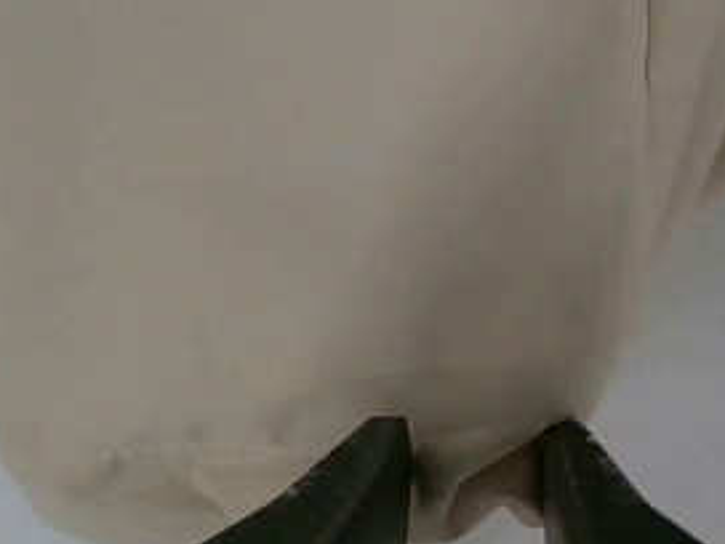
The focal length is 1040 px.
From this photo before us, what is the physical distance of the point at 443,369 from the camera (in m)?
0.152

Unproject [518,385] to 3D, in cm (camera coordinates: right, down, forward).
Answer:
(2.3, 1.6, 14.8)

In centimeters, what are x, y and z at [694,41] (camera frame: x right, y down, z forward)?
(4.0, -2.8, 12.3)

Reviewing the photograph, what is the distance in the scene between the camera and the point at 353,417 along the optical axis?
16.1 cm

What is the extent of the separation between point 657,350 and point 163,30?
0.091m

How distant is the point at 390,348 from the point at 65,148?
66 mm

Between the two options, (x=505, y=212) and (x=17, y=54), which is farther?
(x=17, y=54)

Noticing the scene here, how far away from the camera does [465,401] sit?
151 millimetres

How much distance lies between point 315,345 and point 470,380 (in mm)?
26

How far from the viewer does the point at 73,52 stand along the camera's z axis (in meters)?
0.172

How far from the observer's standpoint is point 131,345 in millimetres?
185

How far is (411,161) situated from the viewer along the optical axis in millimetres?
145

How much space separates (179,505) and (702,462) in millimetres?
92

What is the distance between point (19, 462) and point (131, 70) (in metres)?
0.083

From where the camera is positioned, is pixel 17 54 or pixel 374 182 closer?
pixel 374 182

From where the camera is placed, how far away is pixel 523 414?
148 mm

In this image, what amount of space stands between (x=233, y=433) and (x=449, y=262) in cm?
5.2

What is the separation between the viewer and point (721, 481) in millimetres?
173

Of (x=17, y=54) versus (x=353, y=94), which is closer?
(x=353, y=94)

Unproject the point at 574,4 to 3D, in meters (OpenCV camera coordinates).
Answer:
(0.026, -0.033, 0.127)

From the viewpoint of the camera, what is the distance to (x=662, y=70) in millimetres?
126
